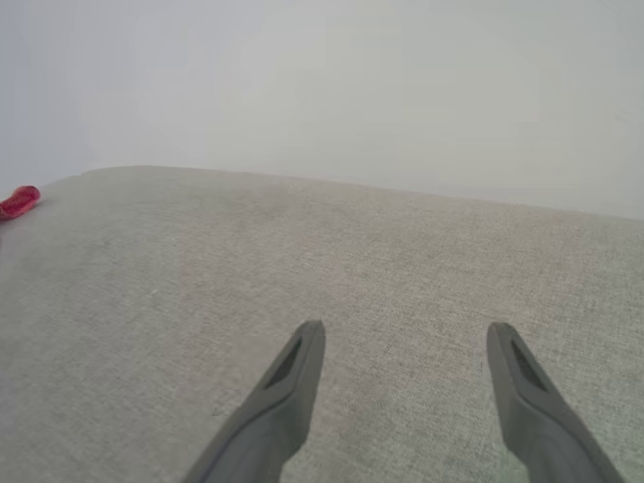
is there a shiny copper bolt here no
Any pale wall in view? yes
